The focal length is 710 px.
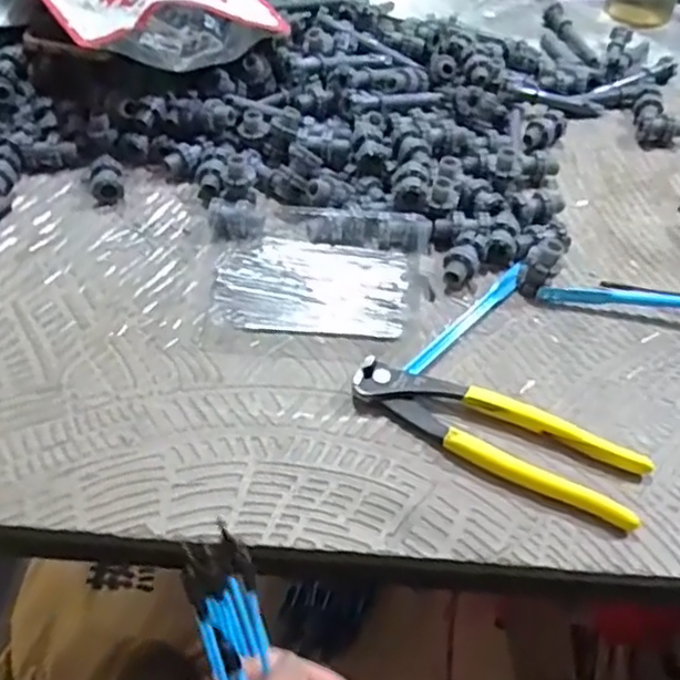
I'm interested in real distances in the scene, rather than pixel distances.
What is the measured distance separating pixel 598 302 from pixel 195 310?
262mm

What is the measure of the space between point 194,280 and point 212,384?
0.277 ft

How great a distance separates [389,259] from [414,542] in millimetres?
201

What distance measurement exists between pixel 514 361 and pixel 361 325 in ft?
0.321

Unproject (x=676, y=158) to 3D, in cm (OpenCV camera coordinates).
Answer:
(27.2, -14.6, 57.7)

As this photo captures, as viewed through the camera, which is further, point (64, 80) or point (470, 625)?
point (470, 625)

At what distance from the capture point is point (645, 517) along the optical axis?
0.376 meters

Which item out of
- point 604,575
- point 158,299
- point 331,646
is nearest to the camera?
point 604,575

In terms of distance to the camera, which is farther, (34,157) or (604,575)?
(34,157)

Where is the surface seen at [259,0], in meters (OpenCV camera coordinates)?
(-0.064, -0.271, 0.568)

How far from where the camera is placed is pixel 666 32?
2.315 ft

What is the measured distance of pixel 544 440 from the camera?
0.401m

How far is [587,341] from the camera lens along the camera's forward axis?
0.453 m

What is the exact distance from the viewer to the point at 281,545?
1.192 ft

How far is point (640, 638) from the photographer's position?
2.831 feet

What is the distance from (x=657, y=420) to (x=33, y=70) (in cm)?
52.4

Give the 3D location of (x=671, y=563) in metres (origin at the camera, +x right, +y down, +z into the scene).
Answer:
(0.168, 0.113, 0.360)

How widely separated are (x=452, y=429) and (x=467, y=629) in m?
0.594

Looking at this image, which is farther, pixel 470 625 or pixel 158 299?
pixel 470 625

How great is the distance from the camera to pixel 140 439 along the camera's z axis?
0.396 m

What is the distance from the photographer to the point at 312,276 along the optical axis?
0.479 meters

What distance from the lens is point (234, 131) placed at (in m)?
0.542

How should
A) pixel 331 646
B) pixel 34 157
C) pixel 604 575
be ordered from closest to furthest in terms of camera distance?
pixel 604 575 < pixel 34 157 < pixel 331 646
